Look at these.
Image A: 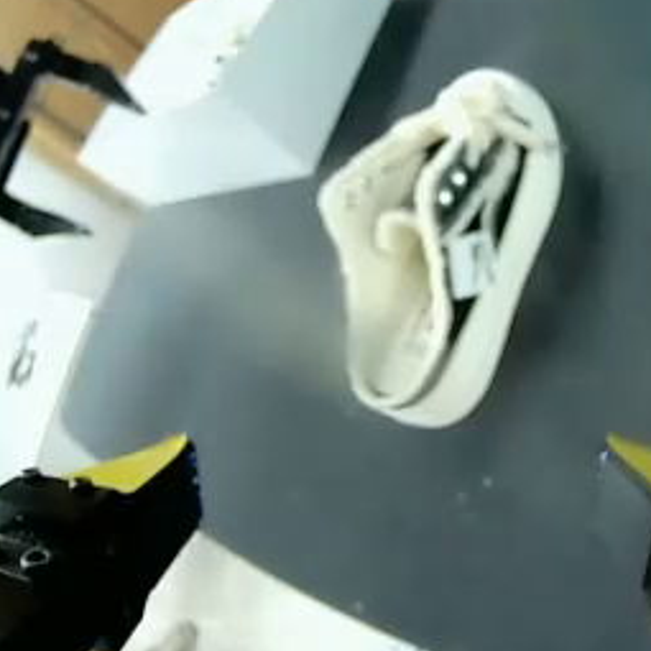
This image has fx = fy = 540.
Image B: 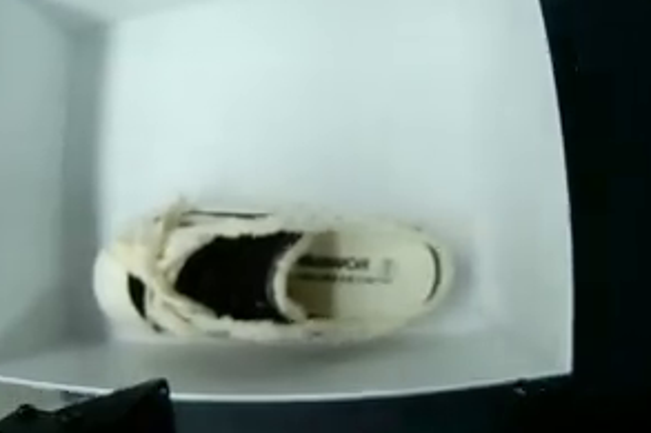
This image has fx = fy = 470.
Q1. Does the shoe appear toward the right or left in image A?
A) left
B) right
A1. B)

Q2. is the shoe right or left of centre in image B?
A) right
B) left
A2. B)

